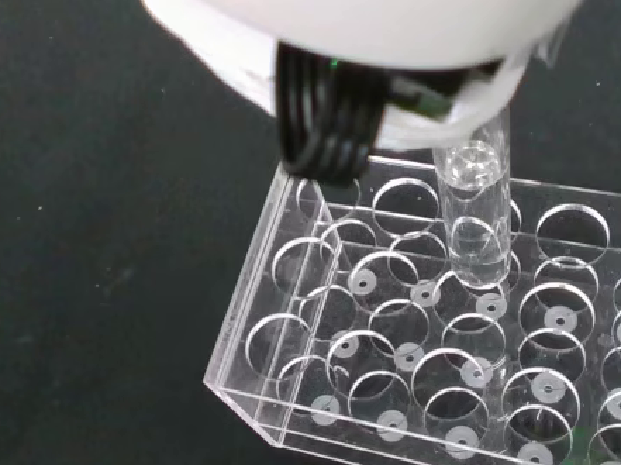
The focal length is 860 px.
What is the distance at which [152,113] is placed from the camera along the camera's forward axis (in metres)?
0.377

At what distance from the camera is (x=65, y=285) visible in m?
0.348

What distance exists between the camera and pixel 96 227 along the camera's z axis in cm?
35.7

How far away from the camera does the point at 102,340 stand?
333mm

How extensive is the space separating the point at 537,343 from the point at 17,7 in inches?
11.49

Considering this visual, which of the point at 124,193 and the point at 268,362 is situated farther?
the point at 124,193

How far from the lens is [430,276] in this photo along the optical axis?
309mm

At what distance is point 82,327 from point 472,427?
154 mm

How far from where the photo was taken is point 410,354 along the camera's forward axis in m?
0.298

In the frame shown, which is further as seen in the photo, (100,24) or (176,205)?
(100,24)

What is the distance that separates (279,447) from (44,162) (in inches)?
6.57

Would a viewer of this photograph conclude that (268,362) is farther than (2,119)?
No

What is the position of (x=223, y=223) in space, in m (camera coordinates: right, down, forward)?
(-0.035, -0.004, 0.345)

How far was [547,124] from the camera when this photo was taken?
33.5 centimetres

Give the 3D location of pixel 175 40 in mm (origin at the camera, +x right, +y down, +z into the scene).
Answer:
(-61, -87, 393)

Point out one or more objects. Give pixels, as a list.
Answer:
- test tube (476, 209)

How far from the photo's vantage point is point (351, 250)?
319mm

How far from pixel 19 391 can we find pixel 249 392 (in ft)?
0.404
